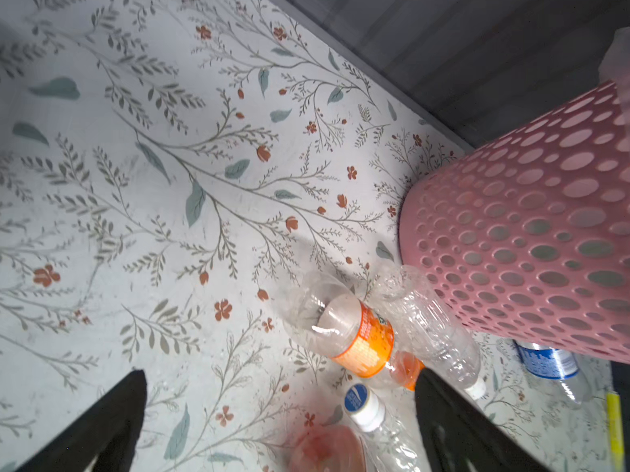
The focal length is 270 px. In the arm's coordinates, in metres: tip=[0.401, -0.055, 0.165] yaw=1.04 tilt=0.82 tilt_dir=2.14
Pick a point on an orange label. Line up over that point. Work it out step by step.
Orange label: pixel (366, 356)
Spot straight below the gripper: (198, 339)
Gap right in the image: about 0.129 m
Gap up in the image: about -0.016 m
Image right, in the arm's axes = (cos(yaw), sin(yaw)) = (cos(1.04), sin(1.04)) = (0.506, 0.862)
Image up, in the arm's axes = (-sin(yaw), cos(yaw)) = (-0.862, 0.506)
Move = gap right * image right + gap up * image up = 0.129 * (0.506, 0.862) + (-0.016) * (-0.862, 0.506) = (0.079, 0.103) m
New position = tip + move = (0.401, -0.055) + (0.079, 0.103) = (0.480, 0.048) m
Length of the move = sqrt(0.079^2 + 0.103^2) = 0.130 m
Lined up already (within 0.02 m)? 0.130 >= 0.02, so no
